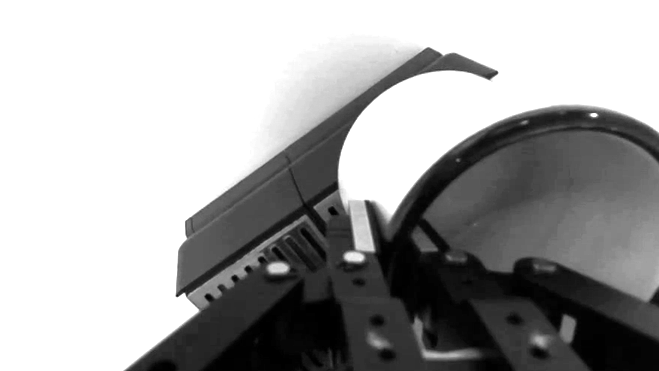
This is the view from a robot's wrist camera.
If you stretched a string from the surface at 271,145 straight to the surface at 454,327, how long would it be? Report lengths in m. ~0.186 meters
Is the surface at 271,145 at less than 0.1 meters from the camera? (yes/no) No
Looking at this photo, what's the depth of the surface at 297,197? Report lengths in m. ~0.228 meters
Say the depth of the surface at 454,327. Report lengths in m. ~0.116 meters
